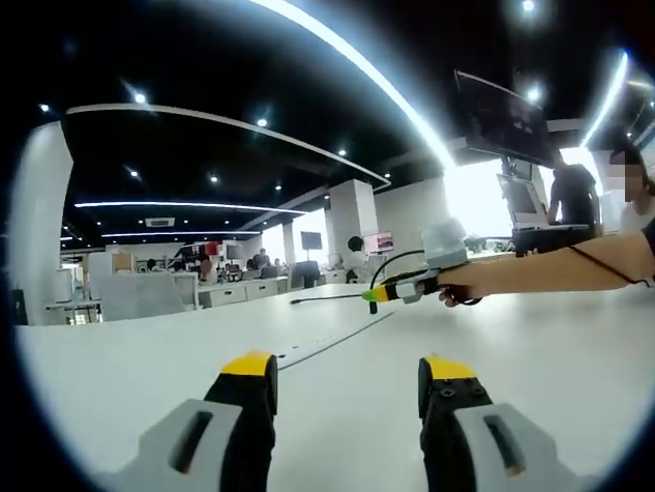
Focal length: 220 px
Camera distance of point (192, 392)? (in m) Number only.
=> 0.16
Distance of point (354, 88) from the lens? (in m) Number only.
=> 2.18
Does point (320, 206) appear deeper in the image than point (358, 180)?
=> yep
